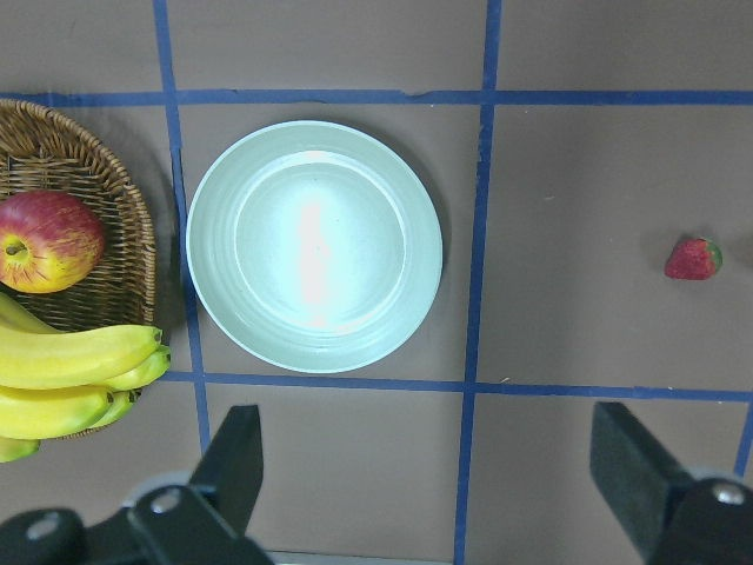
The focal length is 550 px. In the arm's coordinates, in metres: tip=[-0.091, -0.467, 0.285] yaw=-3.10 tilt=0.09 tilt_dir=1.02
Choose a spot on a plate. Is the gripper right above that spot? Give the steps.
Plate: pixel (314, 238)
Going straight down, the gripper lands at: (427, 232)
Gap right in the image ≈ -0.089 m
Gap up in the image ≈ -0.006 m
Image right, in the arm's axes = (cos(yaw), sin(yaw)) = (cos(-3.10), sin(-3.10)) = (-0.999, -0.042)
Image up, in the arm's axes = (-sin(yaw), cos(yaw)) = (0.042, -0.999)
Move = gap right × image right + gap up × image up = -0.089 × (-0.999, -0.042) + (-0.006) × (0.042, -0.999) = (0.089, 0.010) m
Target = tip + move = (-0.091, -0.467) + (0.089, 0.010) = (-0.002, -0.457) m
Length of the move = √(0.089² + 0.010²) = 0.090 m
Lined up (within 0.02 m)? 0.090 ≥ 0.02, so no
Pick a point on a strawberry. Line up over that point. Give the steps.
Strawberry: pixel (697, 258)
Going straight down, the gripper lands at: (427, 232)
Gap right in the image ≈ 0.197 m
Gap up in the image ≈ -0.020 m
Image right, in the arm's axes = (cos(yaw), sin(yaw)) = (cos(-3.10), sin(-3.10)) = (-0.999, -0.042)
Image up, in the arm's axes = (-sin(yaw), cos(yaw)) = (0.042, -0.999)
Move = gap right × image right + gap up × image up = 0.197 × (-0.999, -0.042) + (-0.020) × (0.042, -0.999) = (-0.198, 0.012) m
Target = tip + move = (-0.091, -0.467) + (-0.198, 0.012) = (-0.289, -0.455) m
Length of the move = √((-0.198)² + 0.012²) = 0.198 m
Already lined up (within 0.02 m)? 0.198 ≥ 0.02, so no
